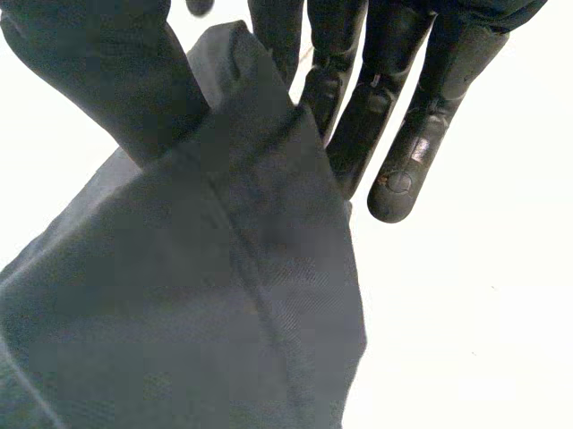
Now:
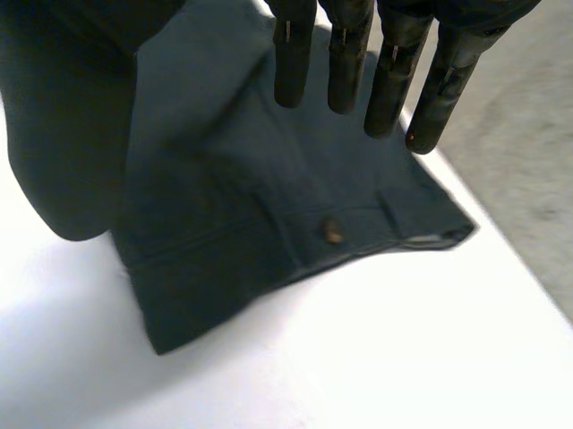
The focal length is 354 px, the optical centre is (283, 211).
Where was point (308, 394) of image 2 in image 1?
out of view
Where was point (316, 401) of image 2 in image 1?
out of view
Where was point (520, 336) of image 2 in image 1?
out of view
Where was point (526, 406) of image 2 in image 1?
out of view
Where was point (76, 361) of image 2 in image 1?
out of view
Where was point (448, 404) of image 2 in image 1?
out of view
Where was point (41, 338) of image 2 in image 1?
out of view
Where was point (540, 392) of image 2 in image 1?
out of view
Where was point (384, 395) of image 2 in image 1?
out of view
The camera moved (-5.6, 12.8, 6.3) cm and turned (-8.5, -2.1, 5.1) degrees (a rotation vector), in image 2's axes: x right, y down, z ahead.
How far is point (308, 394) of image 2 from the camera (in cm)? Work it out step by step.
In image 1: out of view, so can't triangulate
Estimated depth ~ 18.9 cm
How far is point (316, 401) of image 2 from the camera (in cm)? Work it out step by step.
In image 1: out of view, so can't triangulate
Estimated depth ~ 18.9 cm
